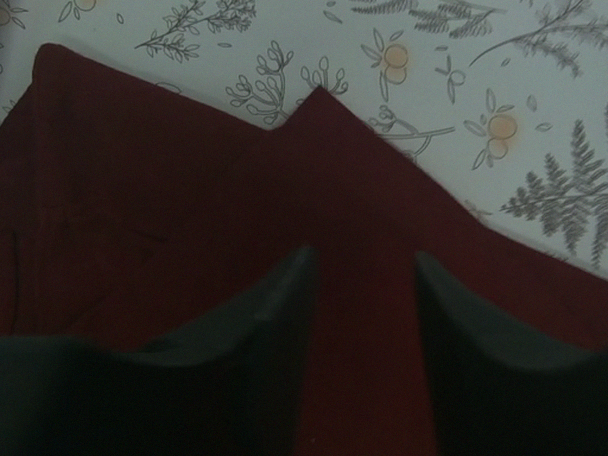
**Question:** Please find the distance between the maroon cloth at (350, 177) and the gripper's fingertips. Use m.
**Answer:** ~0.062 m

